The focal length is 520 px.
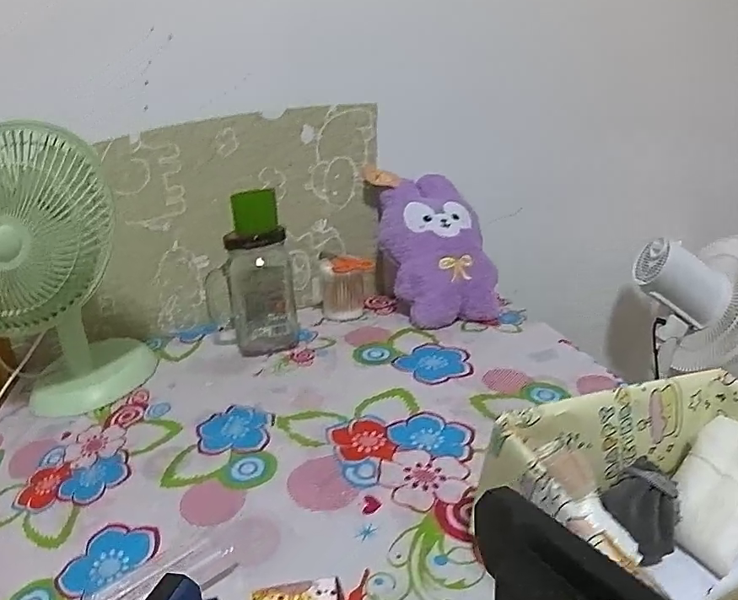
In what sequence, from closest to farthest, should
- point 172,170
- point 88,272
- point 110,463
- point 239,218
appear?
point 110,463, point 88,272, point 239,218, point 172,170

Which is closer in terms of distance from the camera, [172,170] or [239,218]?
[239,218]

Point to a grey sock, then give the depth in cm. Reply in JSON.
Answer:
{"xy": [644, 514], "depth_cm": 25.0}

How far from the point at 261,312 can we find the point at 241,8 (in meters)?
0.409

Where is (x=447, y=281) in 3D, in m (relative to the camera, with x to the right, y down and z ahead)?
(0.094, -0.024, 0.628)

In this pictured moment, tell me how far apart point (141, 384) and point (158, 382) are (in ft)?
0.074

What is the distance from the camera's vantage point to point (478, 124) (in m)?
0.731

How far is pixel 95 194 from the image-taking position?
0.437m

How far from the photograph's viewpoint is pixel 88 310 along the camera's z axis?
0.652 metres

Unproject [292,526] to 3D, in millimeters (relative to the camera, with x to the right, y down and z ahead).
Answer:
(-54, 151, 326)

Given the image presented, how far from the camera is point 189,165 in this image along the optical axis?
0.643 meters

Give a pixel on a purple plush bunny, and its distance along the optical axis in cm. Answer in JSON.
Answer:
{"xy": [442, 252], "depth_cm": 63.8}

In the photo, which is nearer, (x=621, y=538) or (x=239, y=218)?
(x=621, y=538)

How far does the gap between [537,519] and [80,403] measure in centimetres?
55.2

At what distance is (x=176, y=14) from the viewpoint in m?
0.574

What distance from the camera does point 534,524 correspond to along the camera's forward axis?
3.12 inches

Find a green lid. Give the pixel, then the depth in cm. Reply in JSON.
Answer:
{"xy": [254, 213], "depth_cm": 55.9}

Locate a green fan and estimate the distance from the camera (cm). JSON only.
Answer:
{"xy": [20, 252], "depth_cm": 40.2}

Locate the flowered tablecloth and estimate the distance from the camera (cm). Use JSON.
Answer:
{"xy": [256, 489], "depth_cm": 36.6}

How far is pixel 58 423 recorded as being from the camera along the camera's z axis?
48.5 centimetres

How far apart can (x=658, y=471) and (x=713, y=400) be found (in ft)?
0.286

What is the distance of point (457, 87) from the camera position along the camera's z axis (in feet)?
2.314
